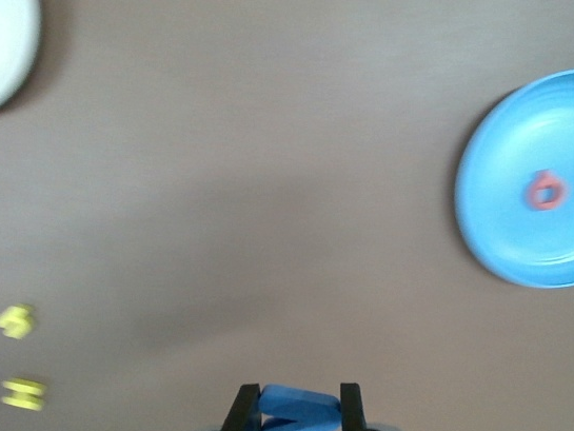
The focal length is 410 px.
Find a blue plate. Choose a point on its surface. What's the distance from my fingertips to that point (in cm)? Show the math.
Where the fingertips would meet: at (299, 403), depth ≈ 16.4 cm
Blue plate: at (559, 183), depth ≈ 38.2 cm
Forward = object depth - fingertip depth = 38.2 - 16.4 = 21.8 cm
Right of the fingertips ≈ 23.1 cm
Down from the fingertips ≈ -12.7 cm
Distance = sqrt(forward^2 + right^2 + down^2) = sqrt(21.8^2 + 23.1^2 + (-12.7)^2) = 34.2 cm
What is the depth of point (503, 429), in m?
0.48
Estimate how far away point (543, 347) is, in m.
0.44
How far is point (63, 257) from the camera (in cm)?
40.4
